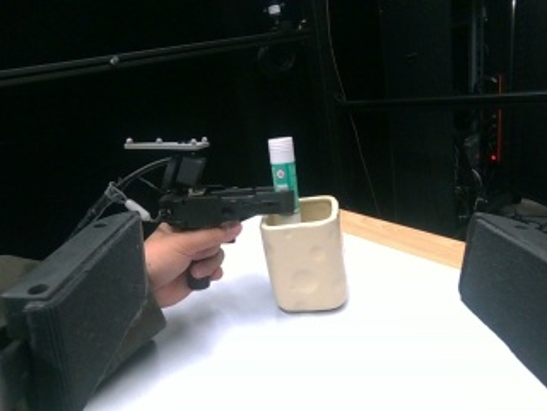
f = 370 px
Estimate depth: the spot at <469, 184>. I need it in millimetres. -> about 1842 mm
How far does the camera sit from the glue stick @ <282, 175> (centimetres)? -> about 39.1 cm
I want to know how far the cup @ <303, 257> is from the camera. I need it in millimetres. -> about 378 mm
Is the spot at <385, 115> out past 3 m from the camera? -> no
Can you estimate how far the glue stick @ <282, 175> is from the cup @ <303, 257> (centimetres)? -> about 8.8 cm
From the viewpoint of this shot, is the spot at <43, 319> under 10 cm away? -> yes
